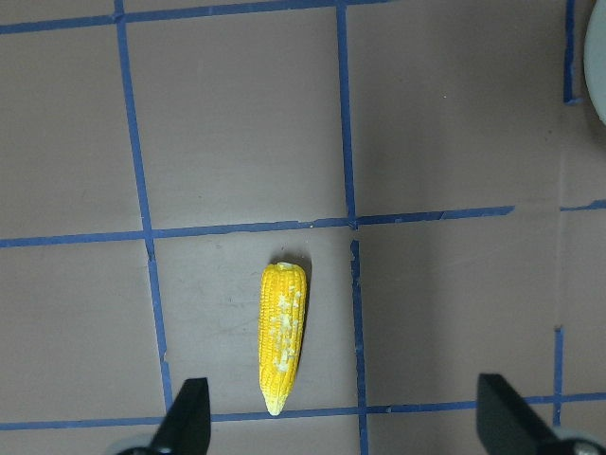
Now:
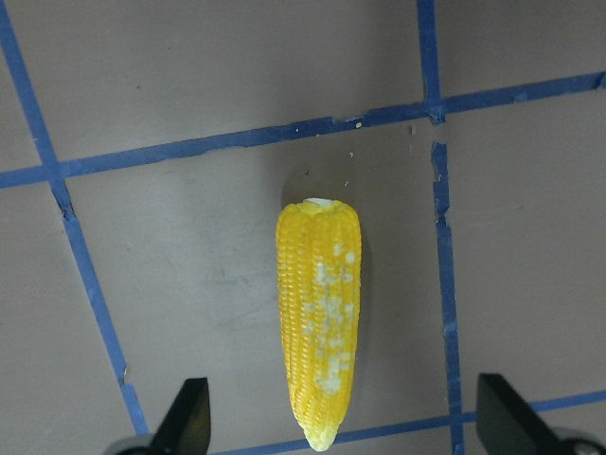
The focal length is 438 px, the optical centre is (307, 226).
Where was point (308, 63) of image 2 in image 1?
[288, 190]
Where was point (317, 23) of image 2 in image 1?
[294, 173]
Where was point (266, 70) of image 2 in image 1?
[268, 191]
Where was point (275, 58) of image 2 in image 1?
[273, 186]
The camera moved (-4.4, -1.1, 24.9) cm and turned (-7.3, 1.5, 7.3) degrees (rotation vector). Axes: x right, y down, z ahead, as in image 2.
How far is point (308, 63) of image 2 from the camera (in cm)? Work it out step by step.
Match in image 1: (288, 190)
Lens distortion: small
Without the rotation = (288, 190) rotated by (7.3, -1.5, -7.3) degrees = (268, 136)
Parallax in y = 136 − 63 = 73 px
Pixels from centre = 136 − 226 = -90 px
Depth = (focal length × move down − pixels from centre × move ahead) / parallax = (438 × (-1.1) − (-90) × 24.9) / 73 = (-481.8 − (-2241)) / 73 = 1759.2 / 73 = 24.1 cm
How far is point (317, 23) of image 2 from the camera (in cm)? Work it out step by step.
Match in image 1: (294, 173)
Lens distortion: small
Without the rotation = (294, 173) rotated by (7.3, -1.5, -7.3) degrees = (272, 118)
Parallax in y = 118 − 23 = 95 px
Pixels from centre = 118 − 226 = -108 px
Depth = (focal length × move down − pixels from centre × move ahead) / parallax = (438 × (-1.1) − (-108) × 24.9) / 95 = (-481.8 − (-2689.2)) / 95 = 2207.4 / 95 = 23.2 cm
